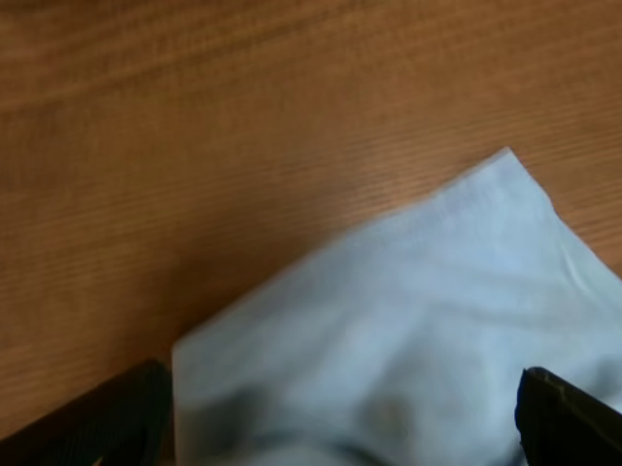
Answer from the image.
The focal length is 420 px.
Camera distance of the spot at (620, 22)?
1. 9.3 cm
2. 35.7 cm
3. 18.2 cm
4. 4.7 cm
3
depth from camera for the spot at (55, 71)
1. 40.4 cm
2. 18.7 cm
2
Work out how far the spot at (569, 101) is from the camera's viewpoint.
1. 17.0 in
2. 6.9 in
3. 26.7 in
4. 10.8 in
2
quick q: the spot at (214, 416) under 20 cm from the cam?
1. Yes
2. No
1
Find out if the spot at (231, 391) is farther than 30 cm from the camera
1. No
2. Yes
1
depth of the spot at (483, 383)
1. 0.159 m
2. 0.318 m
1
